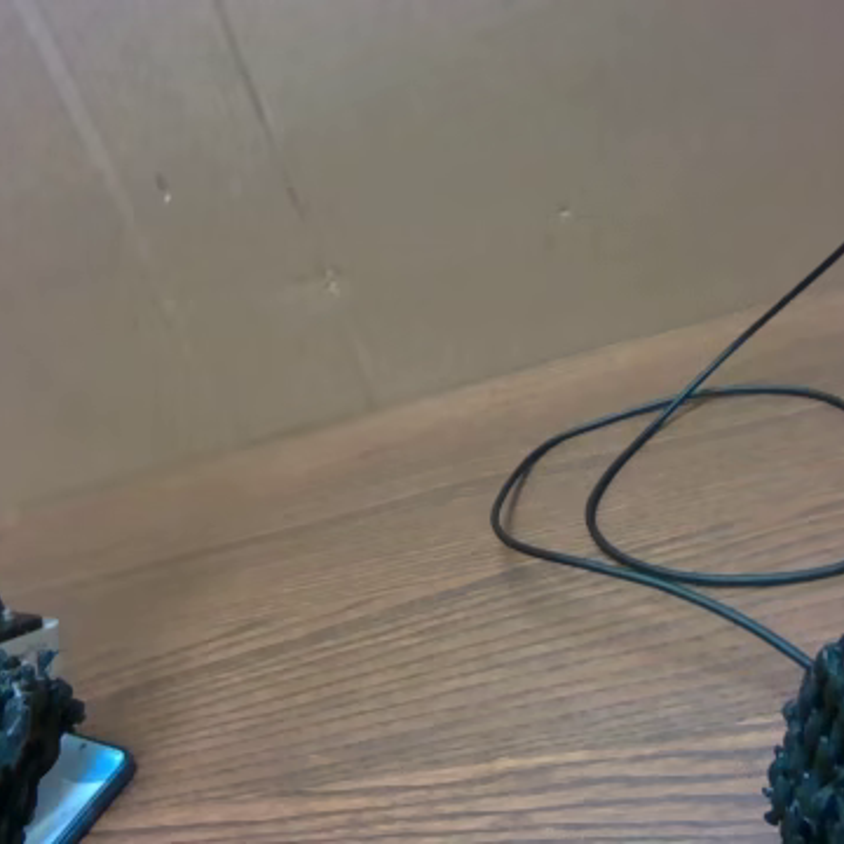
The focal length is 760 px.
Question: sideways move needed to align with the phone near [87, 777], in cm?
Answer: 17 cm left, more or less.

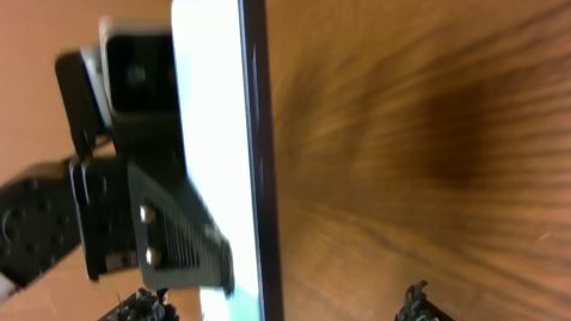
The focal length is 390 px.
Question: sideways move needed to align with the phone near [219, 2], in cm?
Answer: 2 cm left, more or less.

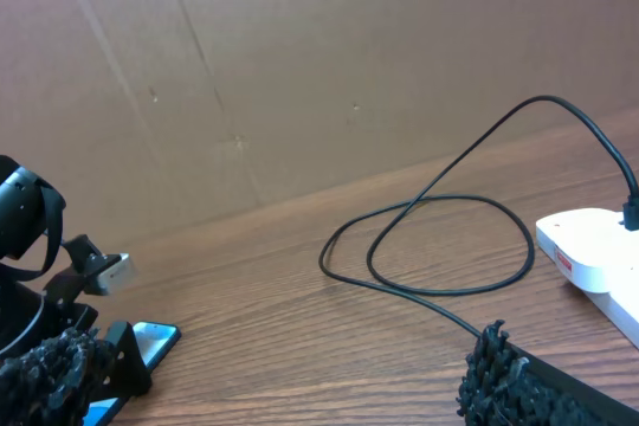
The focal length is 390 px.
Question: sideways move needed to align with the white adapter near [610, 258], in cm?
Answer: 21 cm right, more or less.

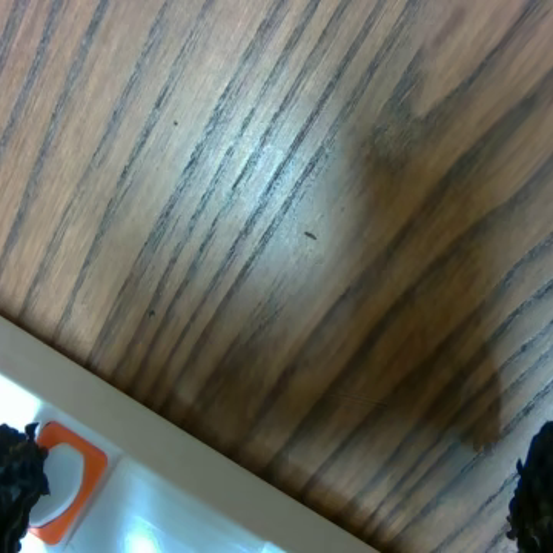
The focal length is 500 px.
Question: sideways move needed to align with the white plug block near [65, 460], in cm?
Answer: 5 cm left, more or less.

